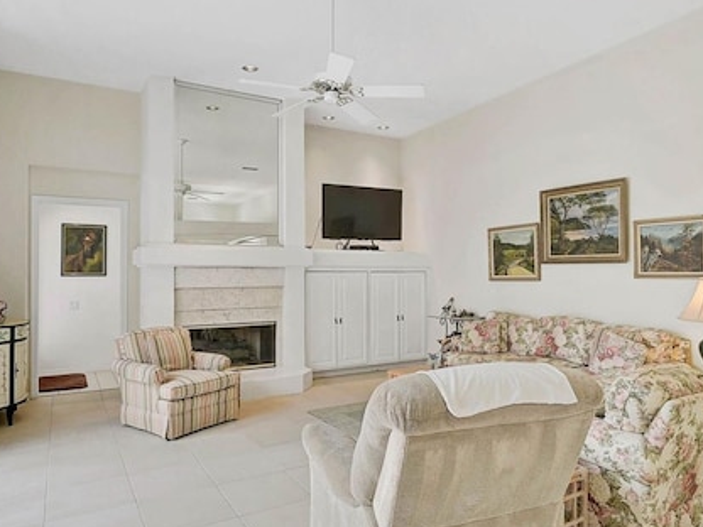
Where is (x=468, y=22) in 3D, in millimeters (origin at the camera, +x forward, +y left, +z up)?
(4395, -995, 2038)

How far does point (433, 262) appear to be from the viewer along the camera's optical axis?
727 centimetres

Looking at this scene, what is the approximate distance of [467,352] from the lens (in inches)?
220

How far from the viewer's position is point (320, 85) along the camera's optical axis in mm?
3857

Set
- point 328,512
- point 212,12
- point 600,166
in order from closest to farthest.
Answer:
point 328,512 < point 212,12 < point 600,166

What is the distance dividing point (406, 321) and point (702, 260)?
148 inches

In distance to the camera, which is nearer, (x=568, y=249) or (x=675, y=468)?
(x=675, y=468)

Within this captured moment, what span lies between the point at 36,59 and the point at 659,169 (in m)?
5.97

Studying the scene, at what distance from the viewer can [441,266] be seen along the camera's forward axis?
279 inches

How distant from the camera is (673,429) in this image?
226cm

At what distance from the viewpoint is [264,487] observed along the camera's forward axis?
3.22 m

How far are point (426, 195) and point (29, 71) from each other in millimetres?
4980

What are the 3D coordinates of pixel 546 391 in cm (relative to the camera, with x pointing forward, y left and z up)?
(173, -66, -43)

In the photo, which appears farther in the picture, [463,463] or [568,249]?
[568,249]

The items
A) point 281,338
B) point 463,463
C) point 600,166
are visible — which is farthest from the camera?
point 281,338

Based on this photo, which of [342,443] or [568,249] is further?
[568,249]

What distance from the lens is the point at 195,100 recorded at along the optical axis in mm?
5763

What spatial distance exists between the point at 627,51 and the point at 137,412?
17.9 ft

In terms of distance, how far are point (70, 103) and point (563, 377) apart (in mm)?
5896

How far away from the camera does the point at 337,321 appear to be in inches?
260

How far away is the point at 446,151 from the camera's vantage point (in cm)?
701

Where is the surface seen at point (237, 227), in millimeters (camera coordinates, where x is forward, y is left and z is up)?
(5928, 1315, 413)

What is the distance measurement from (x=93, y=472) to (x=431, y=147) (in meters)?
5.70
